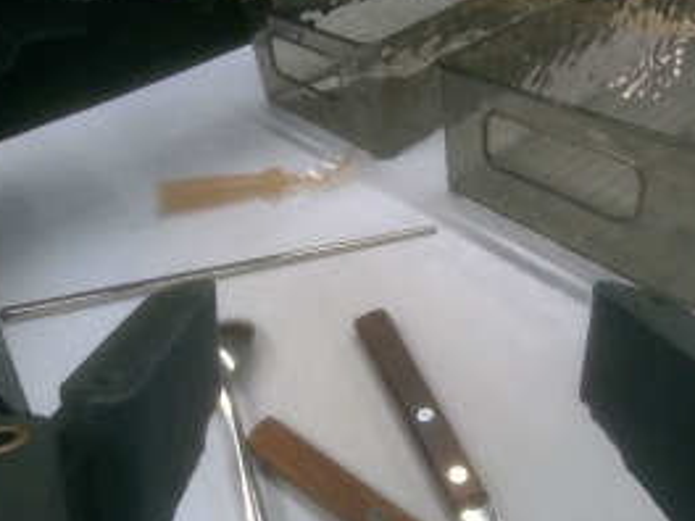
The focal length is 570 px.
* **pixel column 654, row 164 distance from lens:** 22 centimeters
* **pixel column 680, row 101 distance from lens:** 37 centimeters
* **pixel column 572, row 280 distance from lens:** 27 centimeters
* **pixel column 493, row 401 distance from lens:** 23 centimeters
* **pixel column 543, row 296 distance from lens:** 26 centimeters
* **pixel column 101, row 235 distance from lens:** 36 centimeters
